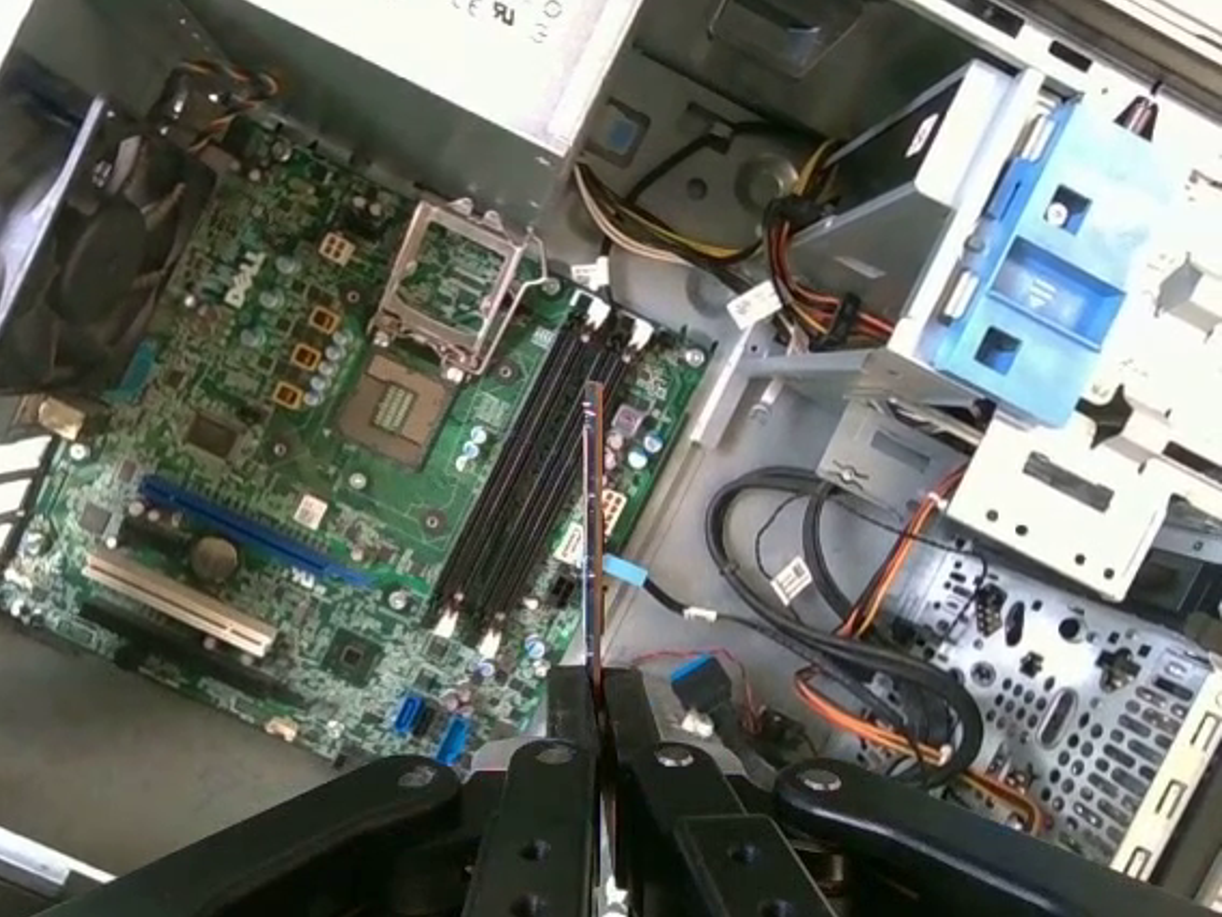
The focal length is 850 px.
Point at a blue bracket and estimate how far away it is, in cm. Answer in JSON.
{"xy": [1040, 272], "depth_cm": 23.8}
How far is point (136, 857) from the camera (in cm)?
27.8
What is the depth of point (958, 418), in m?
0.289
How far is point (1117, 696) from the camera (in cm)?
28.4
